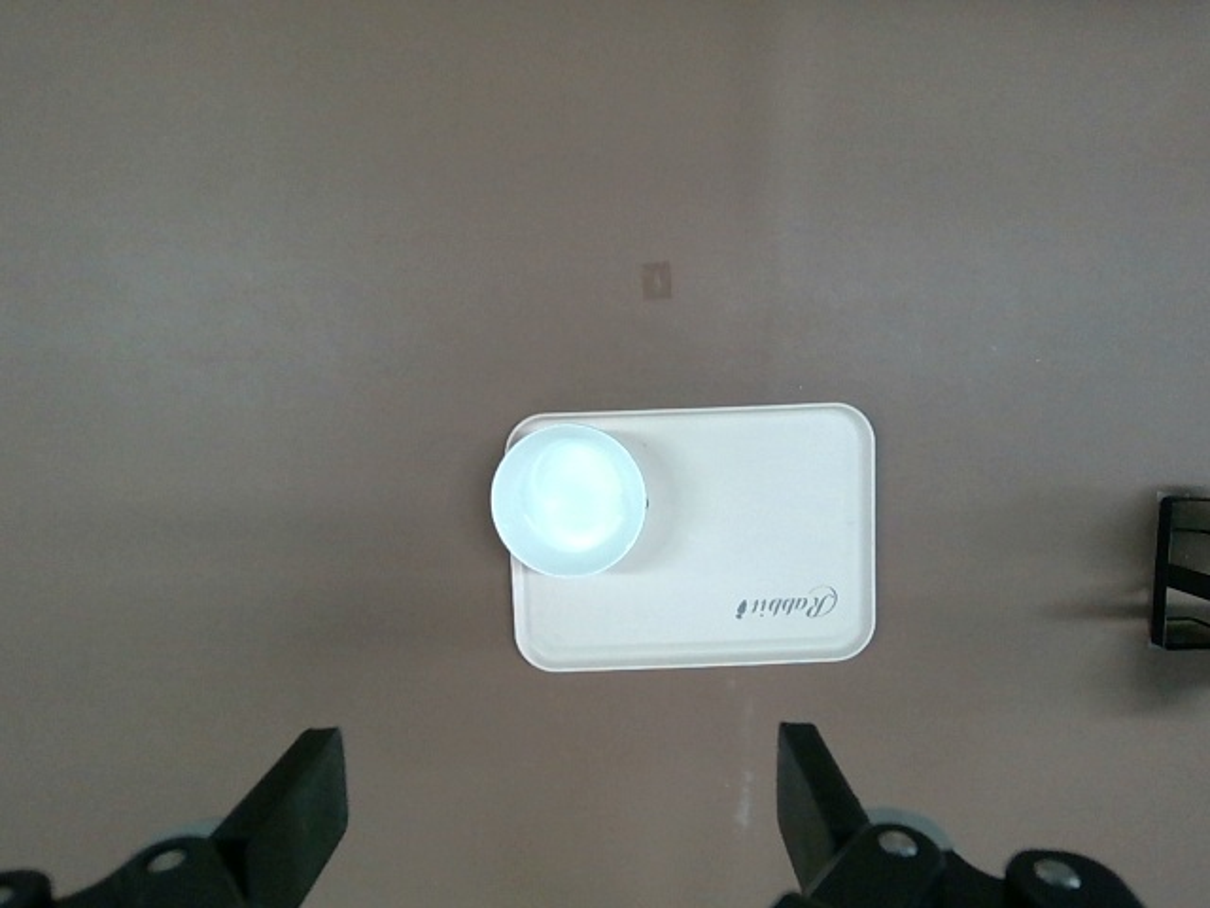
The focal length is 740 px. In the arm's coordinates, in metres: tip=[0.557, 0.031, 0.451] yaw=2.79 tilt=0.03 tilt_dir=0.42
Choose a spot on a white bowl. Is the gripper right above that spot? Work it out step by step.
White bowl: pixel (570, 492)
Where the gripper would land: (608, 482)
Offset right in the image ≈ -0.032 m
Offset up in the image ≈ -0.009 m
Image right, in the arm's axes = (cos(yaw), sin(yaw)) = (cos(2.79), sin(2.79)) = (-0.939, 0.344)
Image up, in the arm's axes = (-sin(yaw), cos(yaw)) = (-0.344, -0.939)
Move = offset right × image right + offset up × image up = -0.032 × (-0.939, 0.344) + (-0.009) × (-0.344, -0.939) = (0.033, -0.003) m
Goal = tip + move = (0.557, 0.031) + (0.033, -0.003) = (0.590, 0.028) m
Length of the move = √(0.033² + (-0.003)²) = 0.033 m
Lined up (within 0.02 m)? 0.033 ≥ 0.02, so no
